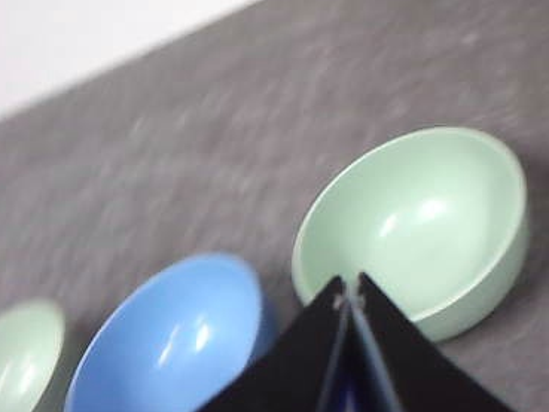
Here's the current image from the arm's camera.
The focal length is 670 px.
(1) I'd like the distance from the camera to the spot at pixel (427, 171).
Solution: 41.1 centimeters.
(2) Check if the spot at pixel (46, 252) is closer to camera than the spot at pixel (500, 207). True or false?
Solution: False.
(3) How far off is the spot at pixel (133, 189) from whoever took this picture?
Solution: 68.9 centimeters.
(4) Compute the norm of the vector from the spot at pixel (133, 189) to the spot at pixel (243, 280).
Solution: 29.3 centimeters.
